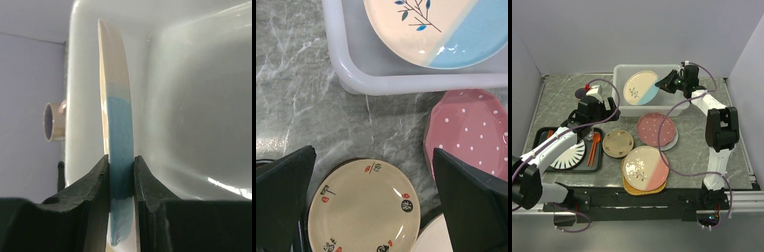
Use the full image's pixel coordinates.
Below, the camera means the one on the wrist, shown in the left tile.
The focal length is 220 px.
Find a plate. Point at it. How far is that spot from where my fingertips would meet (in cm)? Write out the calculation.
Where the fingertips would meet: at (122, 160), depth ~ 14.9 cm
Plate: at (118, 134), depth ~ 12.7 cm
Ahead = object depth - fingertip depth = 12.7 - 14.9 = -2.2 cm
Right of the fingertips ~ -0.2 cm
Down from the fingertips ~ -1.8 cm
Straight-line distance = sqrt(ahead**2 + right**2 + down**2) = sqrt((-2.2)**2 + (-0.2)**2 + (-1.8)**2) = 2.8 cm
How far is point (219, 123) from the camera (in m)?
0.260
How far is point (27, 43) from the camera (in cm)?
71.8
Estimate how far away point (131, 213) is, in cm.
13.1
